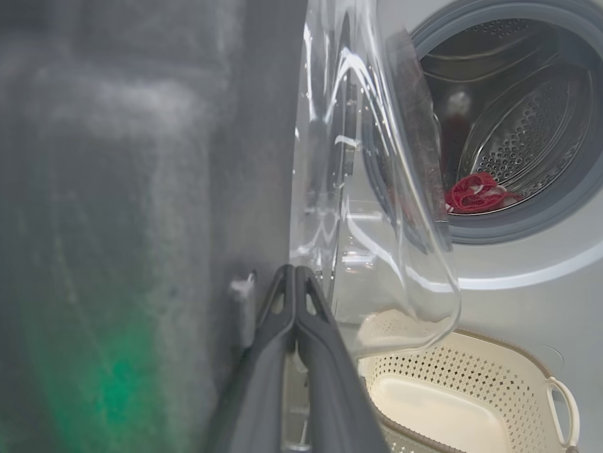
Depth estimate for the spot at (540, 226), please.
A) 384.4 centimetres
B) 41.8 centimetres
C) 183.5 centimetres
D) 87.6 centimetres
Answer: B
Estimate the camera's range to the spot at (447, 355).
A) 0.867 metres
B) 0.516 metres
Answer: B
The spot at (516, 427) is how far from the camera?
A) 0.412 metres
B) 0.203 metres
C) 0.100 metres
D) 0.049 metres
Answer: A
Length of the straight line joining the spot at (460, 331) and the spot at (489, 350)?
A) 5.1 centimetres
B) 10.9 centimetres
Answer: A
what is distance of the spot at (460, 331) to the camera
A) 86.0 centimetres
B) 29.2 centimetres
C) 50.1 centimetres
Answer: C
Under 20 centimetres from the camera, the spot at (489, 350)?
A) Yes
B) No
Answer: B
